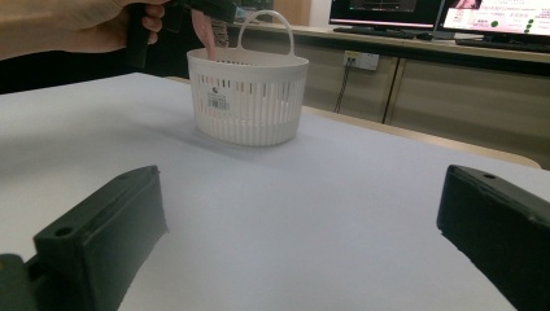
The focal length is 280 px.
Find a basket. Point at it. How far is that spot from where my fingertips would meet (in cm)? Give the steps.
Where the fingertips would meet: at (296, 176), depth ≈ 11.2 cm
Basket: at (247, 86), depth ≈ 32.0 cm
Forward = object depth - fingertip depth = 32.0 - 11.2 = 20.8 cm
Right of the fingertips ≈ -3.9 cm
Down from the fingertips ≈ -8.8 cm
Total distance = √(forward² + right² + down²) = √(20.8² + (-3.9)² + (-8.8)²) = 22.9 cm
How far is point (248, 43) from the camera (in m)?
1.687
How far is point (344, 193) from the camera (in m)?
0.280
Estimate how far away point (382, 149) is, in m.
0.377
